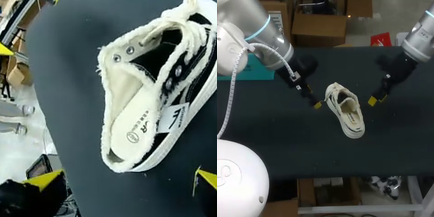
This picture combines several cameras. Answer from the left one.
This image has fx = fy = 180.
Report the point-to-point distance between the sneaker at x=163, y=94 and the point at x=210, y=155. 10.9 cm
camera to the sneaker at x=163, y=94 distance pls 15.8 cm
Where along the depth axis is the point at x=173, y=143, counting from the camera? 22.2 cm
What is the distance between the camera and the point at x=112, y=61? 19.6 cm
